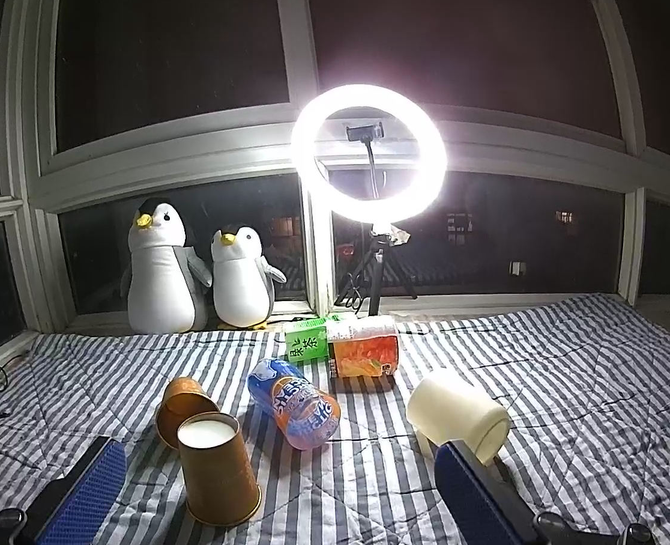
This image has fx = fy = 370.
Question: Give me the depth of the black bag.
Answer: not visible

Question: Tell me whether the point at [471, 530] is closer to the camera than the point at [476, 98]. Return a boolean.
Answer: true

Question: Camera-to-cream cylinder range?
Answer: 13.1 inches

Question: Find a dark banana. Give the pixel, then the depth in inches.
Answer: no dark banana visible

